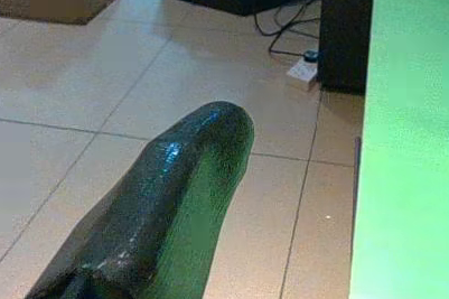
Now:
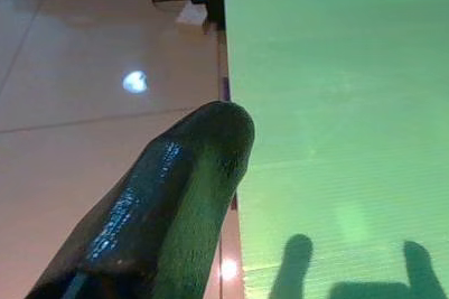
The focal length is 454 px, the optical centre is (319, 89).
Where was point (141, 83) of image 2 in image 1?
hidden
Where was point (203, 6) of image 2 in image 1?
[314, 65]
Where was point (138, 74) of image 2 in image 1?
hidden
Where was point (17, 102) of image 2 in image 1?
[134, 112]
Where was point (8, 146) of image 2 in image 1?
[116, 149]
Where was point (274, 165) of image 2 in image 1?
[405, 224]
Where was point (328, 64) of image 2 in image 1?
out of view
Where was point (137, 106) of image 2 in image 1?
hidden
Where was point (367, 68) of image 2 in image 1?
out of view
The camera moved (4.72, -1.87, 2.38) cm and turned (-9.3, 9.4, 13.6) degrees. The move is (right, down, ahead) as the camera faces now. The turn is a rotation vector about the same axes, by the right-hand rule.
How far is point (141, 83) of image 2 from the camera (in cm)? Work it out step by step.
In image 1: hidden, so can't triangulate
Depth ≈ 101.8 cm
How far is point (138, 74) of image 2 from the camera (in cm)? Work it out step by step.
In image 1: hidden, so can't triangulate
Depth ≈ 103.6 cm
